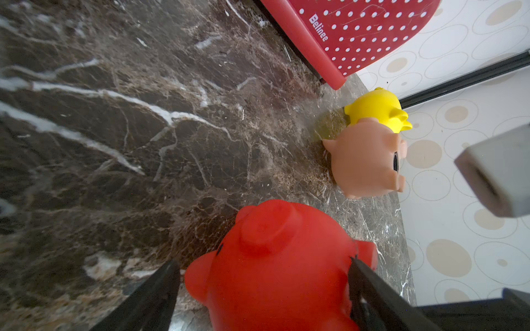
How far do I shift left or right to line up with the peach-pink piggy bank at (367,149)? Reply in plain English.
The off-center distance of the peach-pink piggy bank at (367,149) from the gripper centerline is 15.2 cm right.
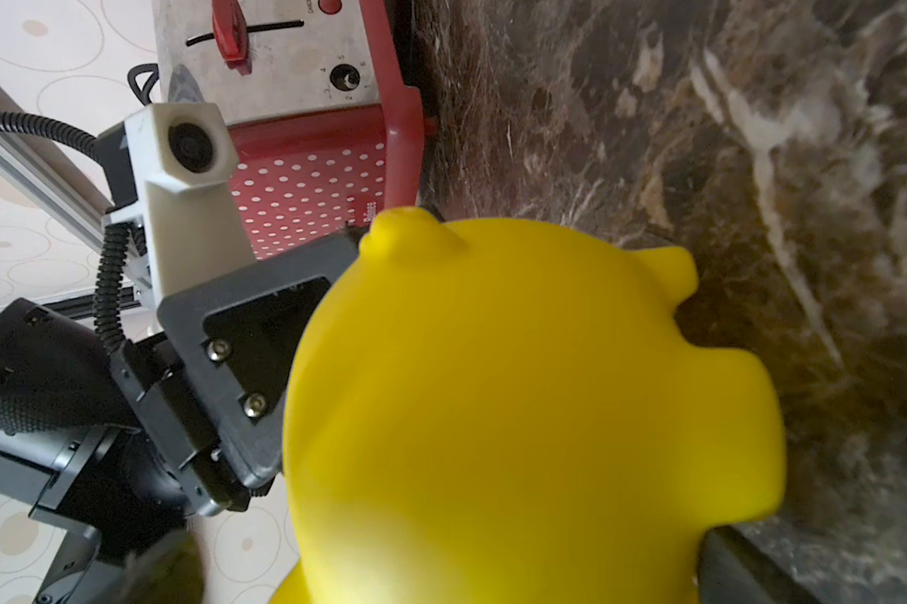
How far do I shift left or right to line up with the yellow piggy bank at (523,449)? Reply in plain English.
The off-center distance of the yellow piggy bank at (523,449) from the gripper centerline is 1.2 cm right.
